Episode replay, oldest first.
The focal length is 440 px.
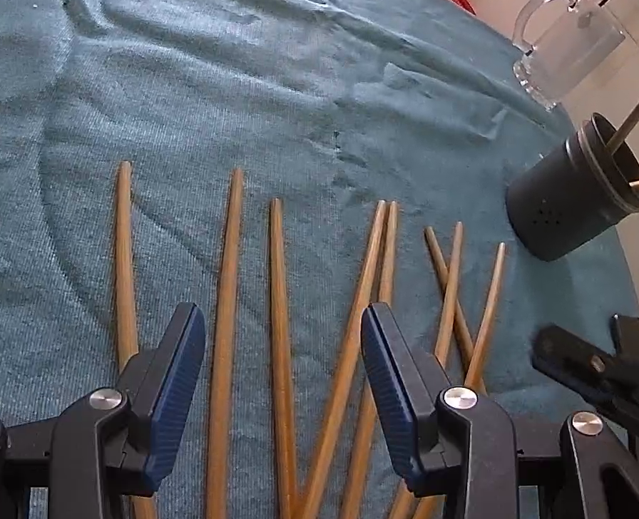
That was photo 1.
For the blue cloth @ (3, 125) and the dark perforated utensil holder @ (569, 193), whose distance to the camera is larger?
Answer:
dark perforated utensil holder
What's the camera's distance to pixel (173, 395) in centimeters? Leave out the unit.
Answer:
9
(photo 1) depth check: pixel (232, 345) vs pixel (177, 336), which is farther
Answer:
pixel (232, 345)
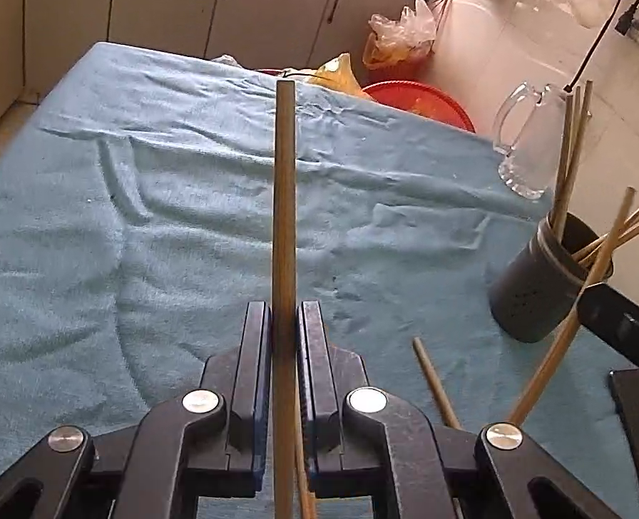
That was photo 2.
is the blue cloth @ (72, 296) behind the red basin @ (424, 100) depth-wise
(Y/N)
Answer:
N
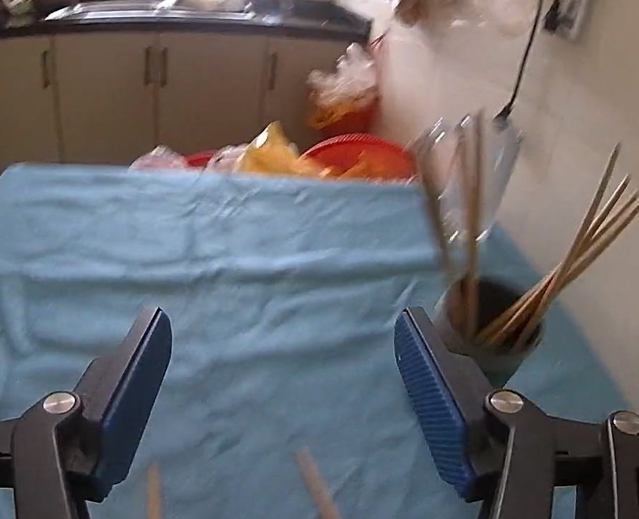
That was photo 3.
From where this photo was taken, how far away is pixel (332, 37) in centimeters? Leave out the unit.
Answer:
133
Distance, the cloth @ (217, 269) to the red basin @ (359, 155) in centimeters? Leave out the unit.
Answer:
66
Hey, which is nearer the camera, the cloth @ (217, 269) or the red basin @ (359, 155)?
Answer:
cloth
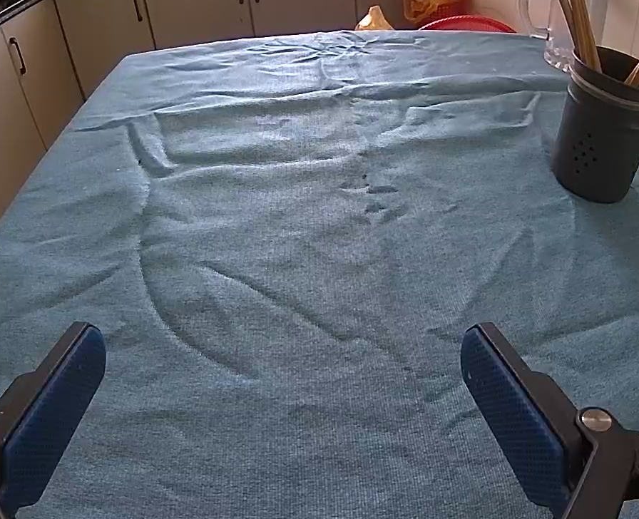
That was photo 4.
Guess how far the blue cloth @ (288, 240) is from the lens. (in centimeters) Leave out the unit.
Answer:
28
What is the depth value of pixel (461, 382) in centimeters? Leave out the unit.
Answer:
21
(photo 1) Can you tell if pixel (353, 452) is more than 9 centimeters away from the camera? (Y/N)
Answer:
Y
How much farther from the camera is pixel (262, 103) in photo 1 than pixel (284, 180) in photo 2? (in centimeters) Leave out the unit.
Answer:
13
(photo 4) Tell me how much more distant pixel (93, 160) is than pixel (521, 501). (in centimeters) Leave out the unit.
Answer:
20
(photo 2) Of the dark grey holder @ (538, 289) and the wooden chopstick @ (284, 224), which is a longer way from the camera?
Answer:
dark grey holder
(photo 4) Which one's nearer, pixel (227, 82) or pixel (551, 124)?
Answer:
pixel (551, 124)
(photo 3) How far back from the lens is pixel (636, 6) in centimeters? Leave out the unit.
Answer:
40
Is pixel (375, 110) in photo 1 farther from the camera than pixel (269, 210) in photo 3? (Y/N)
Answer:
N
